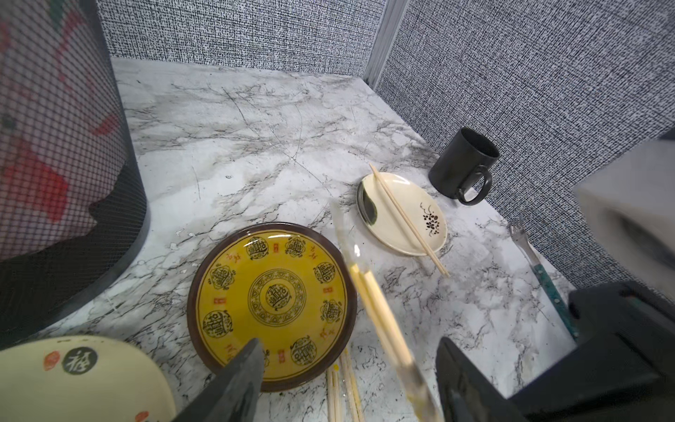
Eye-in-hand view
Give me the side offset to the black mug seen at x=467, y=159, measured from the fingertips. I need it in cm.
20.2 cm right or so.
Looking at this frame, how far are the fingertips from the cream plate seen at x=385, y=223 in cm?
Looks like 24.5 cm.
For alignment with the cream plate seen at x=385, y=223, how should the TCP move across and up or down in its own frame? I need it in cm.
Shift 5.7 cm right and 7.1 cm down.
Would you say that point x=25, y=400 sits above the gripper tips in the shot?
No.
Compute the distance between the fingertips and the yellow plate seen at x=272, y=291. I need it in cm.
About 14.9 cm.
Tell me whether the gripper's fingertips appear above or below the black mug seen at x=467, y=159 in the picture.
In the picture, the gripper's fingertips are below the black mug seen at x=467, y=159.
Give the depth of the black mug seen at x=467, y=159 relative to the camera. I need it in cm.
The depth is 38.8 cm.
